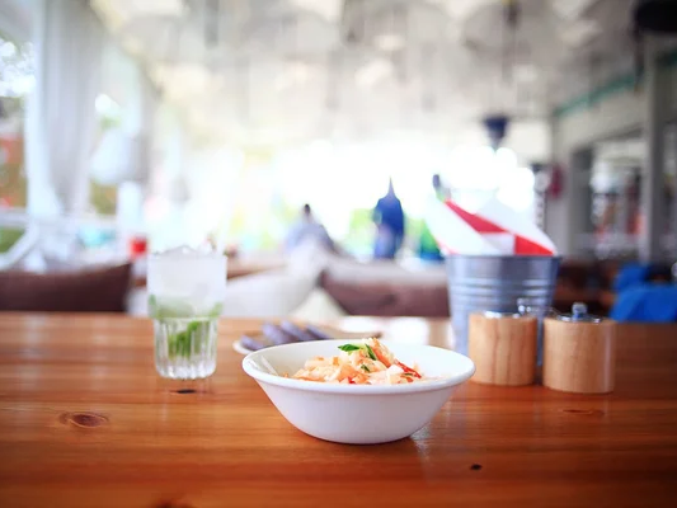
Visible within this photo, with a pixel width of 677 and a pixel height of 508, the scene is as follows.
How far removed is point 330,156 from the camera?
13.2 meters

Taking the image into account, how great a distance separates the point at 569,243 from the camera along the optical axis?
1006 centimetres

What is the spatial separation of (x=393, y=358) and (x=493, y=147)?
5.74 m

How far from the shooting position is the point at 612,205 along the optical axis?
31.7ft

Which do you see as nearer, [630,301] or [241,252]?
[630,301]

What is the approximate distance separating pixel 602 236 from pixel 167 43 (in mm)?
7534

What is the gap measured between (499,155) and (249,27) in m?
7.90

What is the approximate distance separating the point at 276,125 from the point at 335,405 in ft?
37.5

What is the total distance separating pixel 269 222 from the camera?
552 inches

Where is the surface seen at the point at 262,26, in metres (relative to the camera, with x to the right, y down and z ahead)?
(-0.78, -2.33, 5.63)

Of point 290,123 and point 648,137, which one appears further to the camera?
point 290,123

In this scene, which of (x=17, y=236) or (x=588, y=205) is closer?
(x=17, y=236)

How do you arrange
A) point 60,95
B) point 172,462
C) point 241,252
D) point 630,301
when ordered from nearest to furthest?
point 172,462 < point 630,301 < point 60,95 < point 241,252

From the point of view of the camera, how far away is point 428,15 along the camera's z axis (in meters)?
5.28

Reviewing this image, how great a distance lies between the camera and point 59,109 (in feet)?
12.9

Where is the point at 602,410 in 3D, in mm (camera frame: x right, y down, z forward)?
(319, 189, 660)

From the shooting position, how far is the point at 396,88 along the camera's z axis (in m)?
8.69

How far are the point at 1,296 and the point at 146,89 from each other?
626 centimetres

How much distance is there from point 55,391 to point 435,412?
1.64 ft

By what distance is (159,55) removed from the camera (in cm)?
680

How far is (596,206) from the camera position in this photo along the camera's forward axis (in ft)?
32.5

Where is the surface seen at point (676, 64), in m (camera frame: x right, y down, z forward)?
(4.26, -2.40, 6.90)

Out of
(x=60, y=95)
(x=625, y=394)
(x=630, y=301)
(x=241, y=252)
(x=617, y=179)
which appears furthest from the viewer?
(x=617, y=179)
